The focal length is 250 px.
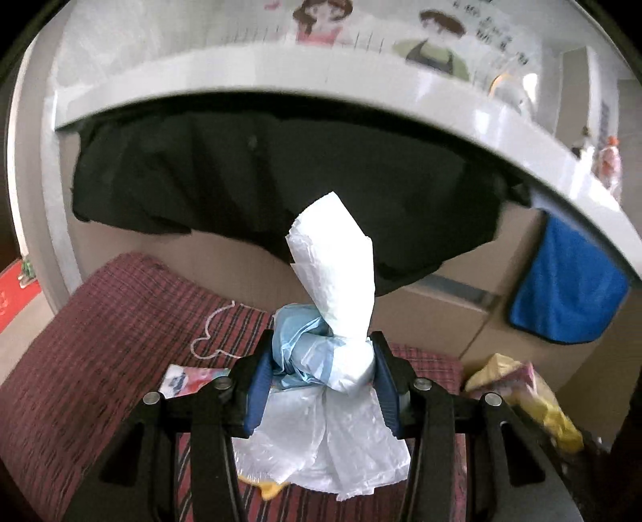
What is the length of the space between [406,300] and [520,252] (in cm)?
16.6

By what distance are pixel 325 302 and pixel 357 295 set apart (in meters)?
0.01

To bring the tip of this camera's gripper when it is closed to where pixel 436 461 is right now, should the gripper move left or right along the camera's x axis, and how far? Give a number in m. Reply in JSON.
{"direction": "right", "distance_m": 0.028}

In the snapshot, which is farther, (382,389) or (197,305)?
(197,305)

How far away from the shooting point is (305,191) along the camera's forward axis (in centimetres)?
21.2

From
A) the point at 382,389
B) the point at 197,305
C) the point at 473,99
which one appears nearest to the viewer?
the point at 382,389

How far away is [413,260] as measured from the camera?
0.22 metres

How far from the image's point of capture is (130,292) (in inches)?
11.26

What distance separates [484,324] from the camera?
0.29 metres

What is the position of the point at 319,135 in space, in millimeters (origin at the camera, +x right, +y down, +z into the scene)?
(-3, -126, 205)

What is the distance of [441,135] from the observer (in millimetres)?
189

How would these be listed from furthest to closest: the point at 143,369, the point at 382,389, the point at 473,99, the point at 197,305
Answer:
the point at 197,305 > the point at 143,369 > the point at 473,99 > the point at 382,389

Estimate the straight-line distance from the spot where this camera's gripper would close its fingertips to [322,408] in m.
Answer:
0.04

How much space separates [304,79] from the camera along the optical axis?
176 mm

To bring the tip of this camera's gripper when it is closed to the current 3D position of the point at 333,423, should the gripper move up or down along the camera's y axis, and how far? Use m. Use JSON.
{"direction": "down", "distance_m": 0.032}

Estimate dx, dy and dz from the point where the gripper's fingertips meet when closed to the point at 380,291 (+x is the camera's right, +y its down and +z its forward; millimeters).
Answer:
(60, -14, 118)

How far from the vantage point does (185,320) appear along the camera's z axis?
294mm

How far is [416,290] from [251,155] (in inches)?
9.66

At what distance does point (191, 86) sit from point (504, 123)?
1.071 ft

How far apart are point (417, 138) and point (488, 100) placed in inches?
3.44

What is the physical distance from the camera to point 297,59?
16.5cm

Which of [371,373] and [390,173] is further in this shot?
[390,173]

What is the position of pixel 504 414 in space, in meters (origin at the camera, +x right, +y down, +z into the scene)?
(0.059, 0.046, 0.053)

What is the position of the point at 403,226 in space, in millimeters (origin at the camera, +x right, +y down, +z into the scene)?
(76, -42, 220)

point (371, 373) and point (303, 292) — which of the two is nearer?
point (371, 373)

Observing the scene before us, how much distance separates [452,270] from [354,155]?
0.18 meters

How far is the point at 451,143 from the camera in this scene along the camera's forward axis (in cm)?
19.1
